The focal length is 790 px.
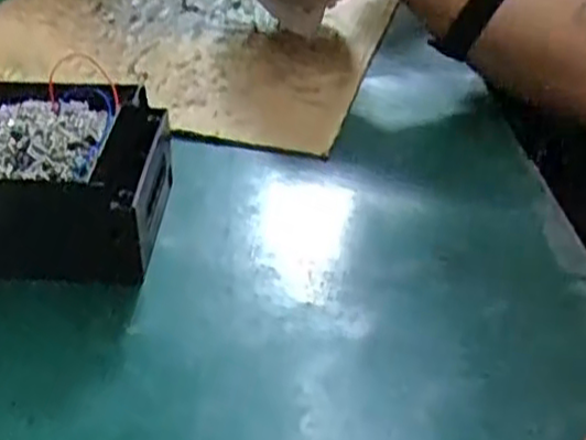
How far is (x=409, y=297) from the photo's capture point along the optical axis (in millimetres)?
481

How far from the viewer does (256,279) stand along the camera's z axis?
19.04 inches

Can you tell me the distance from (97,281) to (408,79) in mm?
396

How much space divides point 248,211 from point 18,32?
1.344 feet

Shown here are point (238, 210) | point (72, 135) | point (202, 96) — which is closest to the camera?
point (72, 135)

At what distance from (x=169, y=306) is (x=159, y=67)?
13.83 inches

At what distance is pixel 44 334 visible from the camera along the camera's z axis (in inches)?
17.49

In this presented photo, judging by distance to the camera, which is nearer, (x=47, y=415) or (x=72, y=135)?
(x=47, y=415)

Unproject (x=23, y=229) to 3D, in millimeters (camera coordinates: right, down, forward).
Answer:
(-163, 6, 469)

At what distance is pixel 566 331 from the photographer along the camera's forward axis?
1.490 feet

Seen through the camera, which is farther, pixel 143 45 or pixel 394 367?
pixel 143 45

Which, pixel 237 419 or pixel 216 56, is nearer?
pixel 237 419

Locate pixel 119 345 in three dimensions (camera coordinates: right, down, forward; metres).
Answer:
(-0.097, 0.070, 0.435)

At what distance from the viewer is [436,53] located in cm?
73.4

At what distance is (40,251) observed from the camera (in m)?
0.475

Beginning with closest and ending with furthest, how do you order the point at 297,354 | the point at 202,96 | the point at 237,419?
the point at 237,419, the point at 297,354, the point at 202,96

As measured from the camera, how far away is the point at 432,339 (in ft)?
1.478

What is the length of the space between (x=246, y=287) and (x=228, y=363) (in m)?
0.064

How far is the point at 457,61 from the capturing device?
0.718 m

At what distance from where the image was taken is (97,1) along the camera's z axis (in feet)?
2.945

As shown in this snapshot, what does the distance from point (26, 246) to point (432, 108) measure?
374 millimetres

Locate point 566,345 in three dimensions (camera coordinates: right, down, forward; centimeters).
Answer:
(15.2, 7.0, 44.6)

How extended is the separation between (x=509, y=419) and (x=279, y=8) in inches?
22.44
